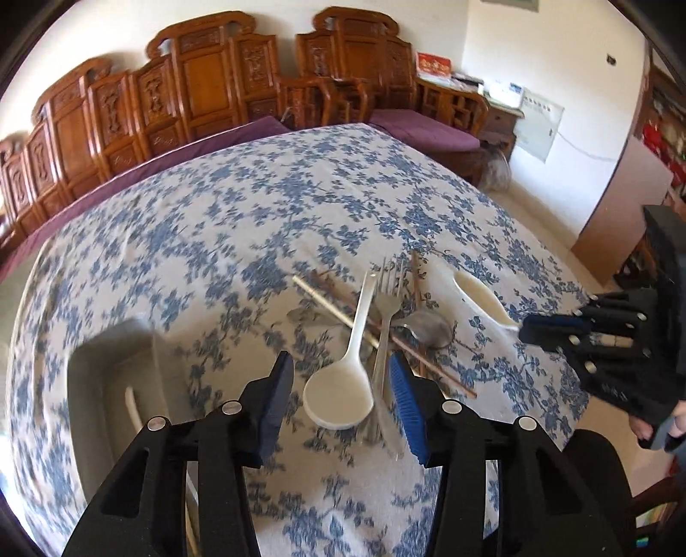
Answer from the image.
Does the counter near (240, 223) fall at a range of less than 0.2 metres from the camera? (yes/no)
no
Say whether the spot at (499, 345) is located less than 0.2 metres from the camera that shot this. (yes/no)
no
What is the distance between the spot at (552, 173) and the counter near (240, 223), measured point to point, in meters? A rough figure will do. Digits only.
1.79
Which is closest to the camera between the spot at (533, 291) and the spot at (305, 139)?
spot at (533, 291)
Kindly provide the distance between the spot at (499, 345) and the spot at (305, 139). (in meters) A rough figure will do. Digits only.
0.58
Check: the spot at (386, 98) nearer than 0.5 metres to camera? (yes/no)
no
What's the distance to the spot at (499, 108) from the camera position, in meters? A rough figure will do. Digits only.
1.03
